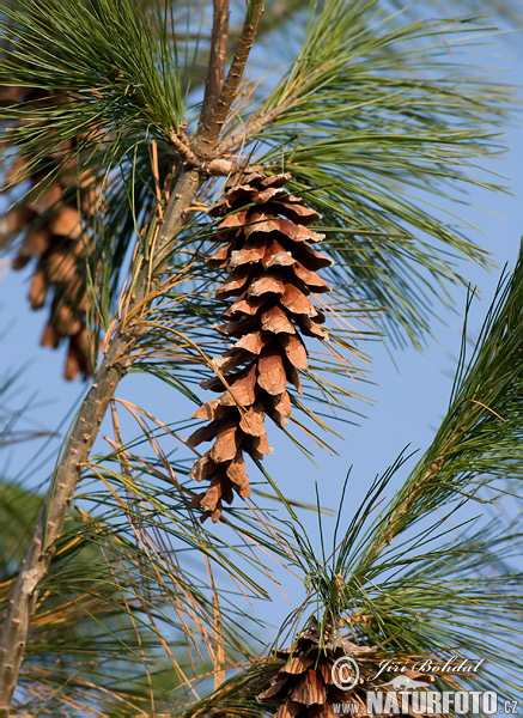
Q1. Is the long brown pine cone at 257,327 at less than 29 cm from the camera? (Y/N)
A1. N

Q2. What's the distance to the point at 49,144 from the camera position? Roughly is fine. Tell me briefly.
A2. I'd say 67 cm.

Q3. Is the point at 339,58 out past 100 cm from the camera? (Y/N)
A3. N

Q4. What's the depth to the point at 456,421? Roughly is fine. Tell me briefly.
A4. 63 cm.

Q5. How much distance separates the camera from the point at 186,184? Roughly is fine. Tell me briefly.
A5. Its depth is about 68 cm.

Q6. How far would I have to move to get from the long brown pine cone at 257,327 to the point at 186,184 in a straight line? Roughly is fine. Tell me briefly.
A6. approx 9 cm

